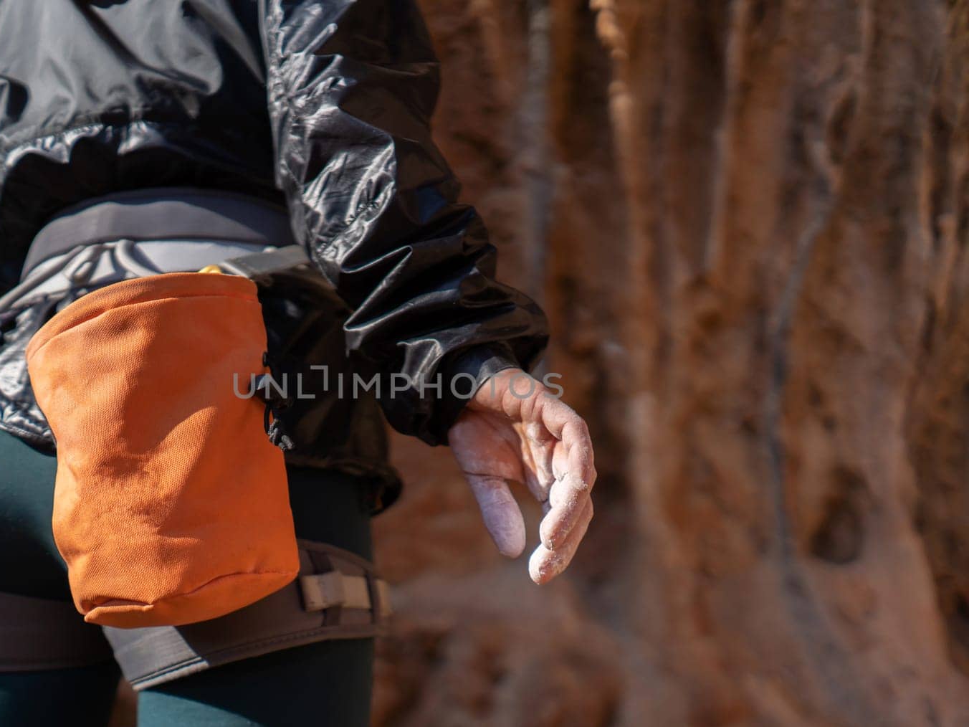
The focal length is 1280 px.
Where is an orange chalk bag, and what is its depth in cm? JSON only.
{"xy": [164, 449], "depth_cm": 71.9}
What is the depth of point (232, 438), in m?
0.733
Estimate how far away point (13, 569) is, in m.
0.792
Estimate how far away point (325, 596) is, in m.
0.773
